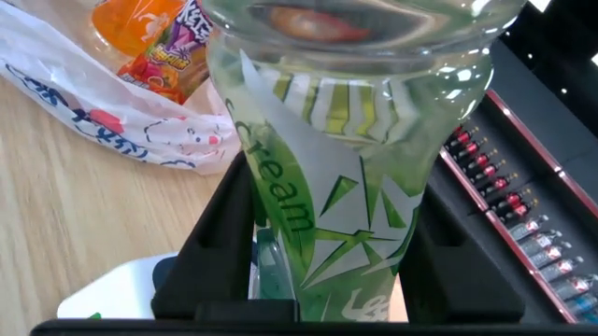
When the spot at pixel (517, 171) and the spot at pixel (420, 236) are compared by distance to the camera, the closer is the spot at pixel (420, 236).
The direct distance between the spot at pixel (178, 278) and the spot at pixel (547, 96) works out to 2570 mm.
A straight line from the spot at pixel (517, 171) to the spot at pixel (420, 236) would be 2288 mm long.
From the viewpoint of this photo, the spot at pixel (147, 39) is 337 mm away.
